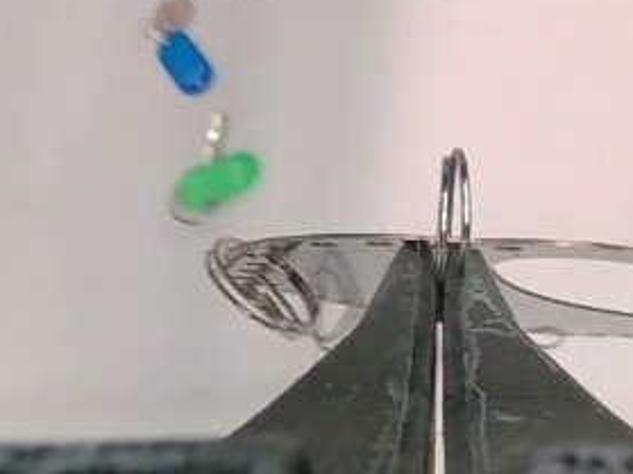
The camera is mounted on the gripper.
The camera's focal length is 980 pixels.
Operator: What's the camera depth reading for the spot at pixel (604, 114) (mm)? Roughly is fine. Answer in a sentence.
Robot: The estimated depth of the spot at pixel (604, 114) from the camera is 456 millimetres.
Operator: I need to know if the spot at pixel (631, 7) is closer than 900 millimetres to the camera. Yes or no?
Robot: yes
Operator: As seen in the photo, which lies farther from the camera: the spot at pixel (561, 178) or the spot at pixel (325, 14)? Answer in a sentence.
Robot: Measured from the camera, the farther of the spot at pixel (561, 178) and the spot at pixel (325, 14) is the spot at pixel (325, 14).
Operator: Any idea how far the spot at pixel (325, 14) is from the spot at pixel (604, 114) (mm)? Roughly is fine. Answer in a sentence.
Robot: The spot at pixel (325, 14) and the spot at pixel (604, 114) sit about 173 millimetres from each other.
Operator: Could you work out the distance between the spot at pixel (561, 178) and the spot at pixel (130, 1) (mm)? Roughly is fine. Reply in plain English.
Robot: Straight-line distance, the spot at pixel (561, 178) to the spot at pixel (130, 1): 301 millimetres.
